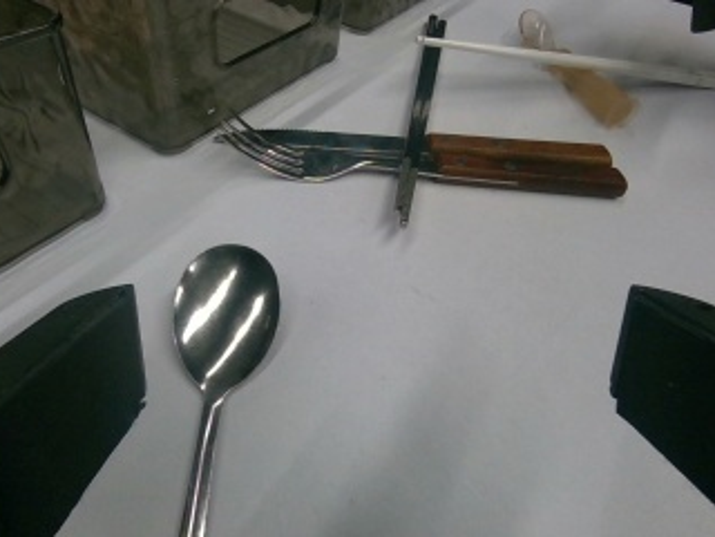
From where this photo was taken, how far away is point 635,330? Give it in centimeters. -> 8.1 cm
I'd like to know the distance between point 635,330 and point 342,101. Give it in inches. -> 9.1 in
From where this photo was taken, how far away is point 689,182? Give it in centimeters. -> 27.4 cm
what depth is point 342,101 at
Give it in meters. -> 0.280 m
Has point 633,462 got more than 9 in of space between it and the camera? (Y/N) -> N
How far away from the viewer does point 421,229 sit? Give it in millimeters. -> 219 mm
